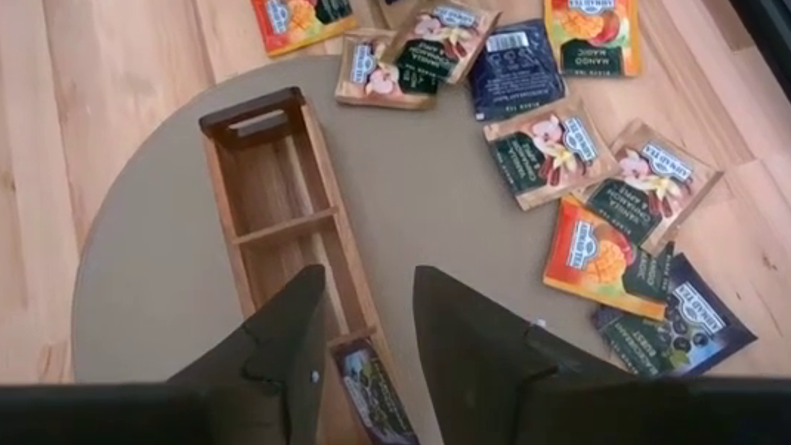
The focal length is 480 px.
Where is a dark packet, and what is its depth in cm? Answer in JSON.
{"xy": [673, 348], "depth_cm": 29.5}
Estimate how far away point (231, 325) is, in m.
0.339
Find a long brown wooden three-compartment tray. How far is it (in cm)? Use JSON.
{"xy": [262, 194], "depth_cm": 35.2}
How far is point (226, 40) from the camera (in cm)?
39.5
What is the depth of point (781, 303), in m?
0.298
